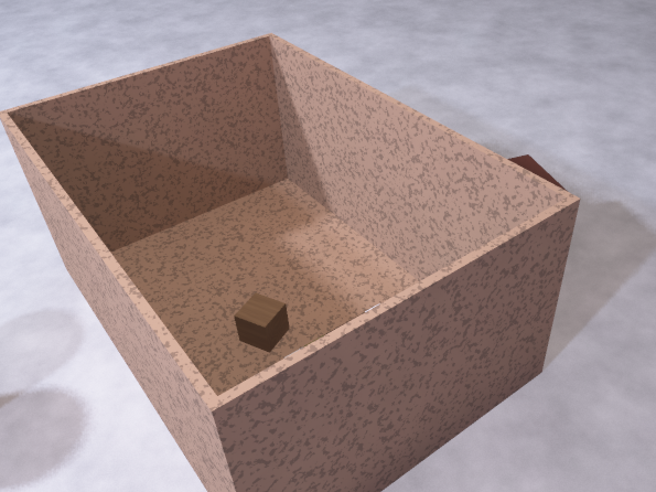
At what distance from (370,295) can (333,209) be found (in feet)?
0.437

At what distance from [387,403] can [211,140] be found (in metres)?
0.381

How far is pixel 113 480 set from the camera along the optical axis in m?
0.460

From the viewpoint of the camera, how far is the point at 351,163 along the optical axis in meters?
0.611

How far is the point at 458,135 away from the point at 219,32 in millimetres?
776

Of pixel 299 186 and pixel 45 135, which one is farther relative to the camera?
pixel 299 186

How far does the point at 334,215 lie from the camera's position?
68.4cm

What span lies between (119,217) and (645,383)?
0.502 metres

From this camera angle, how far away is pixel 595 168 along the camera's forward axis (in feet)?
2.387

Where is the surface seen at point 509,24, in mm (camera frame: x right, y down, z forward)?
(314, -382, 1090)

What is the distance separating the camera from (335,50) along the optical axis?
3.423ft

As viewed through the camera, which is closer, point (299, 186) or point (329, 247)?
point (329, 247)

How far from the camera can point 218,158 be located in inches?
26.76

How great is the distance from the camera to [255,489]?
0.342 m

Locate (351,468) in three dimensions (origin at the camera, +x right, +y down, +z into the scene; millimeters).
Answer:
(14, 138, 393)

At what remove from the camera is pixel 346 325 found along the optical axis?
32.5 cm

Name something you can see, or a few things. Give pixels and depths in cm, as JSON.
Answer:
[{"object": "cube", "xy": [261, 322], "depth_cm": 52.3}]
